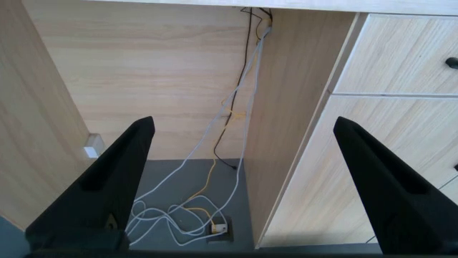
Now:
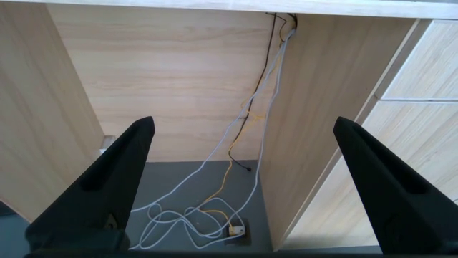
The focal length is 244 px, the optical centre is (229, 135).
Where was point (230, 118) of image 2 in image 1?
[213, 116]
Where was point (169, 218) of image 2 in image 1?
[152, 216]
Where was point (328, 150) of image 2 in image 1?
[294, 147]
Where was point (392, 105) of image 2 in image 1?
[345, 100]
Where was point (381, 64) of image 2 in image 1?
[332, 58]
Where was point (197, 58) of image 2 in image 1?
[176, 56]
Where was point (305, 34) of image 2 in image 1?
[278, 32]
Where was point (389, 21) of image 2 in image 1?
[338, 16]
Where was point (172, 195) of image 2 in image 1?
[157, 193]
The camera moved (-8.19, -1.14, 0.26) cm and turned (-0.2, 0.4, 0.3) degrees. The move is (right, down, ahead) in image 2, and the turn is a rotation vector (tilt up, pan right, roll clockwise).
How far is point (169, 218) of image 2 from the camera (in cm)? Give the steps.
Same point in image 1: (152, 216)
Lens distortion: small
Corrected for the turn = (152, 216) rotated by (0.2, -0.4, -0.3) degrees = (151, 216)
Shift in x = 151 - 169 = -18 px
Pixels from centre = 151 - 229 = -78 px
Depth = (focal length × move right - pixels from centre × move ahead) / shift = (244 × (-8.19) - (-78) × 0.26) / (-18) = (-1998.36 - (-20.28)) / (-18) = -1978.08 / (-18) = 109.9 cm
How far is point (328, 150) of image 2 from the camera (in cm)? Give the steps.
Same point in image 1: (294, 147)
Lens distortion: small
Corrected for the turn = (294, 147) rotated by (0.2, -0.4, -0.3) degrees = (292, 146)
Shift in x = 292 - 328 = -36 px
Pixels from centre = 292 - 229 = 63 px
Depth = (focal length × move right - pixels from centre × move ahead) / shift = (244 × (-8.19) - 63 × 0.26) / (-36) = (-1998.36 - 16.38) / (-36) = -2014.74 / (-36) = 56.0 cm
